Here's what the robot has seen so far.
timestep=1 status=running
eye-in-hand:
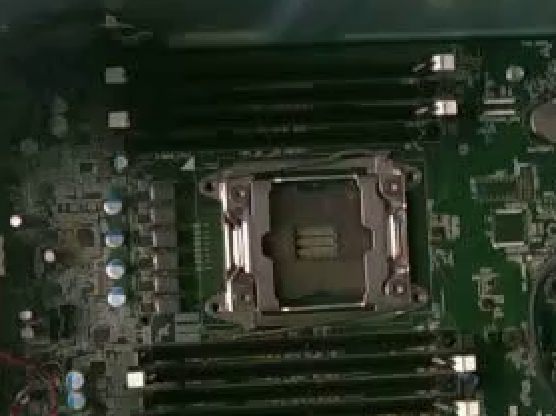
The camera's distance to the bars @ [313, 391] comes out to 14.3 inches.
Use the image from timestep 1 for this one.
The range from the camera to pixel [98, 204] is 13.9 inches.
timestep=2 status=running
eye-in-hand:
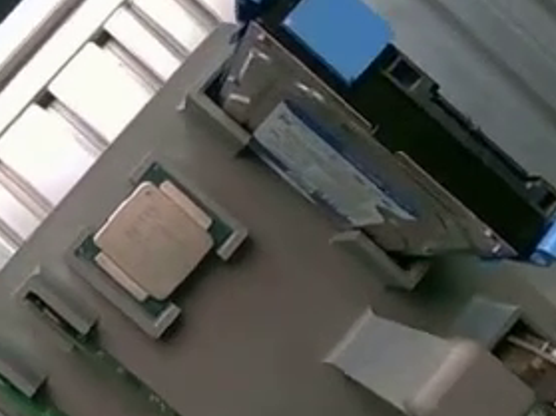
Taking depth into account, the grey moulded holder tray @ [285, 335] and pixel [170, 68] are 5.4 inches apart.
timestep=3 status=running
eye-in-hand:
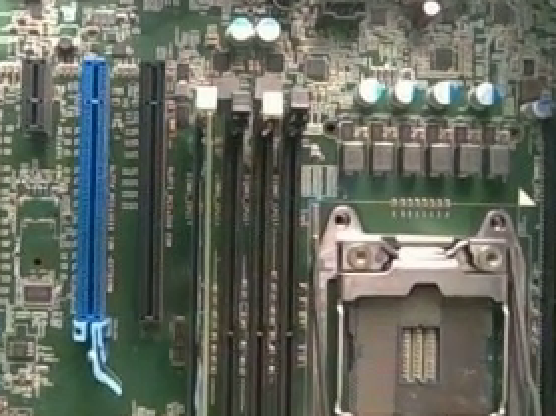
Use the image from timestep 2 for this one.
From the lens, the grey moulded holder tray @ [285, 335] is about 14.5 inches away.
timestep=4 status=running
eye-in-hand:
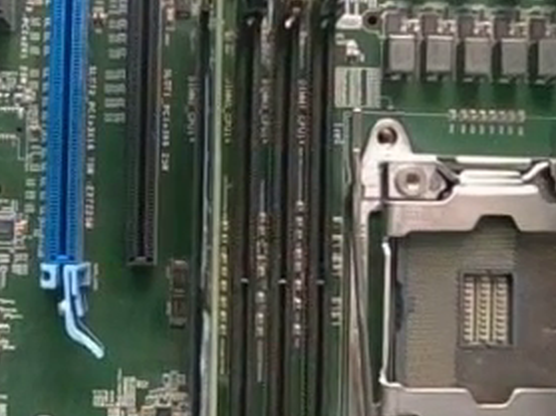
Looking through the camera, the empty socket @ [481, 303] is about 8.9 inches away.
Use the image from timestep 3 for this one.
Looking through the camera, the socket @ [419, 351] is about 11.2 inches away.
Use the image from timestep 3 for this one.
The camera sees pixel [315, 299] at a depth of 10.8 inches.
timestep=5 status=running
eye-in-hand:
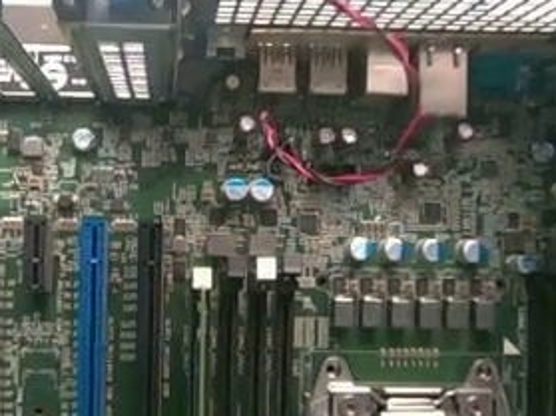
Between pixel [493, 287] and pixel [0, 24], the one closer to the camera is pixel [0, 24].
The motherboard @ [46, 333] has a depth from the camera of 10.9 inches.
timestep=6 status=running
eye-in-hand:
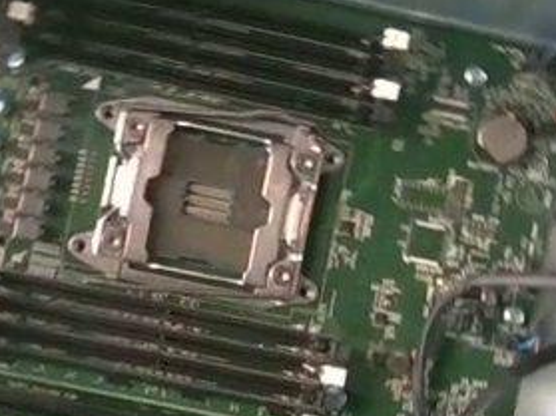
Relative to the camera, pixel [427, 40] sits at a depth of 13.3 inches.
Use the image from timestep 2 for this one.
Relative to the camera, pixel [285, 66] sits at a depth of 9.1 inches.
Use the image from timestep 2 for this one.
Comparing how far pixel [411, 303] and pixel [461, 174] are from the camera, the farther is pixel [411, 303].
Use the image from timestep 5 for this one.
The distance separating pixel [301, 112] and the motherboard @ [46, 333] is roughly 4.9 inches.
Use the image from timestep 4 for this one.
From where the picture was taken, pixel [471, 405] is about 8.6 inches away.
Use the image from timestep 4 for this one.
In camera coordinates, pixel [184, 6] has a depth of 8.5 inches.
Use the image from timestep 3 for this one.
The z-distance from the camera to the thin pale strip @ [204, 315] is 10.4 inches.
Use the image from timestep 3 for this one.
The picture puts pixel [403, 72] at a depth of 11.4 inches.
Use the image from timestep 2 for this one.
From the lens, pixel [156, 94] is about 14.4 inches away.
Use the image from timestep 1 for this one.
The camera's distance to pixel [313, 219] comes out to 14.4 inches.
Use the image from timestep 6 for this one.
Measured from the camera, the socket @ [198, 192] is 12.6 inches away.
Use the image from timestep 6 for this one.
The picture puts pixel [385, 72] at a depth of 12.6 inches.
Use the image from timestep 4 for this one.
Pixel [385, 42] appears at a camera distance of 8.7 inches.
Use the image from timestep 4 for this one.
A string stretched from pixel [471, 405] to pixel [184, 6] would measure 5.3 inches.
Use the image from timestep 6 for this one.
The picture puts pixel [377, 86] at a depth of 12.5 inches.
